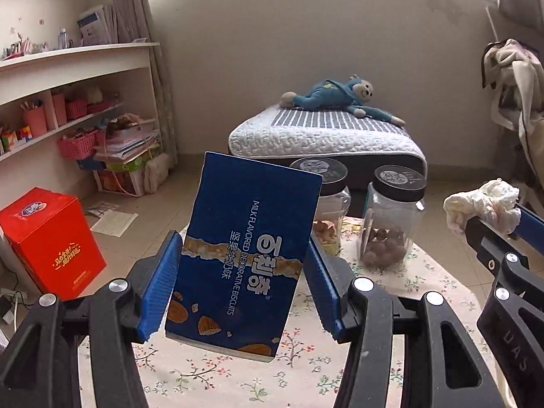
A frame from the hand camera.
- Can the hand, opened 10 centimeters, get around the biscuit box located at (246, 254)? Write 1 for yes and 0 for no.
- 1
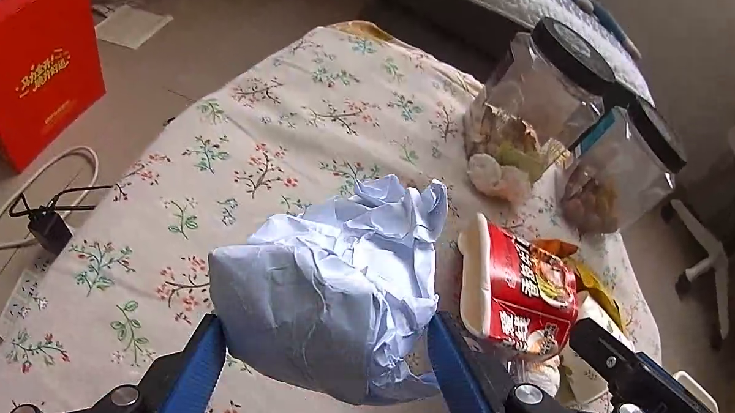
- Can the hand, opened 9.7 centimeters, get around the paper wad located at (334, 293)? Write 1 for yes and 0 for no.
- 1
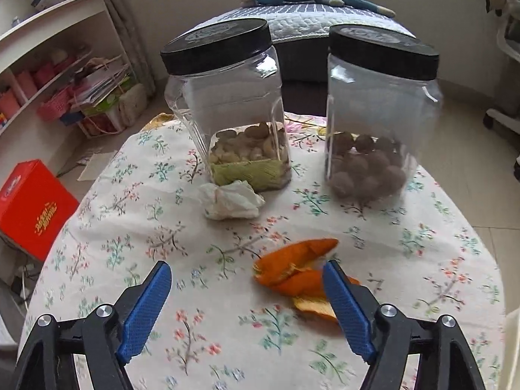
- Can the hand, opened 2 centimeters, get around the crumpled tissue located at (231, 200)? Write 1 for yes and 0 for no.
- 0
